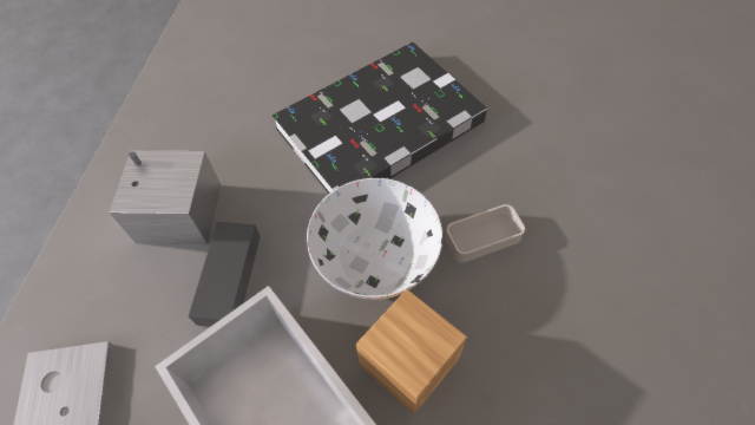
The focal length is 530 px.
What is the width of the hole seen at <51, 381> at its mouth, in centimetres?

1.9

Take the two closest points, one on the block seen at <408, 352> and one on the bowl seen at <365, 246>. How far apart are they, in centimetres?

0.4

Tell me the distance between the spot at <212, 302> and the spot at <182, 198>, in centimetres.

10.5

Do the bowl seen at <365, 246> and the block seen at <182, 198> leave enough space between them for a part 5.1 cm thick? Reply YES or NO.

YES

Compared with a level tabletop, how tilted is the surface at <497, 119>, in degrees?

0

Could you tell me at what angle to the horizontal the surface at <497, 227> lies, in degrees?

0

